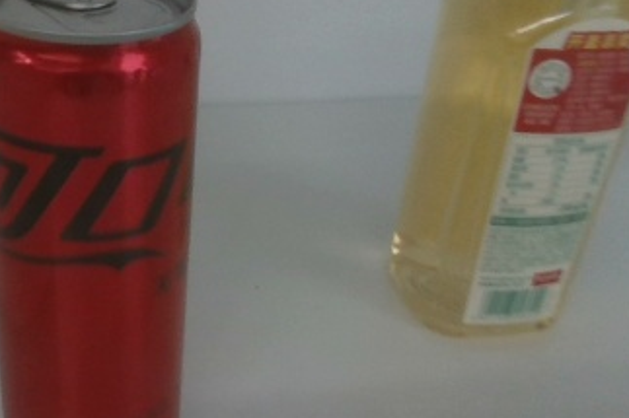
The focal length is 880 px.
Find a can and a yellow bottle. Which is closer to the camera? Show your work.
Can: pixel (84, 220), depth ≈ 21.3 cm
Yellow bottle: pixel (530, 142), depth ≈ 28.9 cm
Comparison: 21.3 < 28.9
Closer: can
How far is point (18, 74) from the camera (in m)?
0.195
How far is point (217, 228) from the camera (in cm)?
42.2
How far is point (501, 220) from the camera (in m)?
0.308
